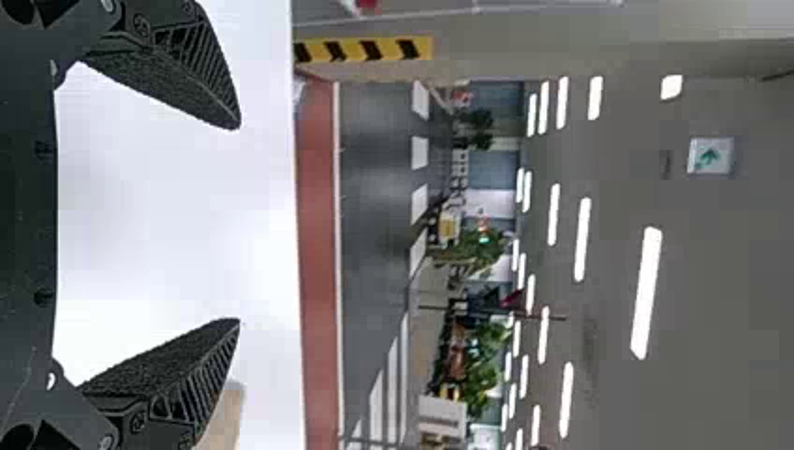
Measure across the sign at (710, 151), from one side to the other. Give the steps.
Physical span ≈ 21.6 cm
Edge pixels: (710, 139), (710, 173)
Span in pixels = 173 - 139 = 34 px
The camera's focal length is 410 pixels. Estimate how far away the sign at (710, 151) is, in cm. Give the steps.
Distance = focal length * physical span / span in pixels = 410 * 21.6 / 34 = 260.5 cm
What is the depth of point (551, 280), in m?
8.455
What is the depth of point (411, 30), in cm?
194.7
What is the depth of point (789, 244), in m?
2.137
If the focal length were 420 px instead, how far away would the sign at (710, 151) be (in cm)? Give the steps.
Distance = focal length * physical span / span in pixels = 420 * 21.6 / 34 = 266.8 cm
